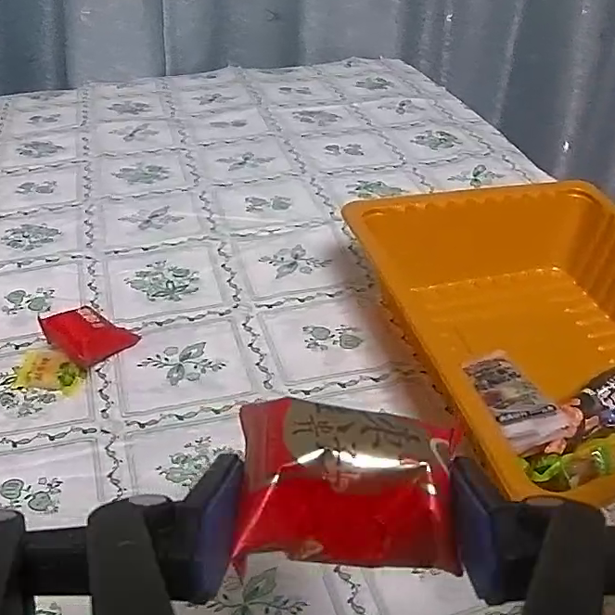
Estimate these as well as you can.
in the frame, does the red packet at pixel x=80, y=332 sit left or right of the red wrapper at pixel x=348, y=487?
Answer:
left
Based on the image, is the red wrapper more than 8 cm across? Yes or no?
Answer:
no
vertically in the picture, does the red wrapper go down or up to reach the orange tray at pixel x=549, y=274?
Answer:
up
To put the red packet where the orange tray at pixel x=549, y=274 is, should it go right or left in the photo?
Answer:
right
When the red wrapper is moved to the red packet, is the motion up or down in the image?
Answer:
up
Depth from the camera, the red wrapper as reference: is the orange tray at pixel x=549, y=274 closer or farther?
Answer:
farther
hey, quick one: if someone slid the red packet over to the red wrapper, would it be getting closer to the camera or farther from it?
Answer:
closer
